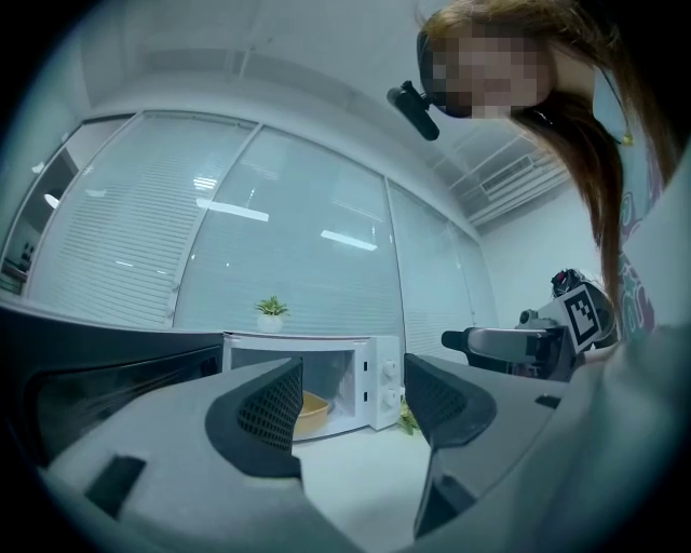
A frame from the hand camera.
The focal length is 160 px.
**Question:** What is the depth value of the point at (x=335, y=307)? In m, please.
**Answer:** 0.714 m.

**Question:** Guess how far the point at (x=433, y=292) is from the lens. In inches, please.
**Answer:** 44.5 in.

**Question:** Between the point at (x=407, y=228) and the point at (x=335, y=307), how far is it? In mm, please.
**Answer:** 872 mm.

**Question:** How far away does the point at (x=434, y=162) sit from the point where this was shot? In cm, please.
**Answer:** 202.8 cm.

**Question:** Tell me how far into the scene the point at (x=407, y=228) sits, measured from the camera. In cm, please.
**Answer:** 119.8 cm.

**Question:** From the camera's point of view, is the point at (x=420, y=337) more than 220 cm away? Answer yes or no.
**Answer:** No.

